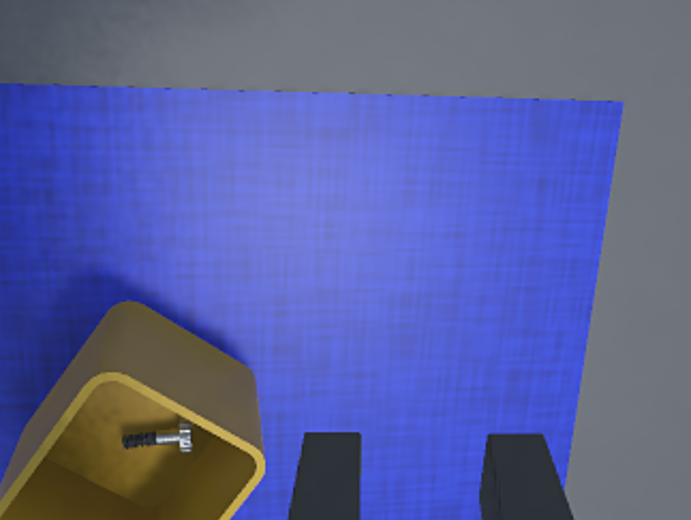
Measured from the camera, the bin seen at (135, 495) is 17.9 inches away.
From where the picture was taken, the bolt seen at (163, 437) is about 17.0 inches away.
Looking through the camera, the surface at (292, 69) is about 15.6 inches away.
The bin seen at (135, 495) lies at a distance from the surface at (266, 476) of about 2.9 inches.
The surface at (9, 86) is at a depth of 14.9 inches.
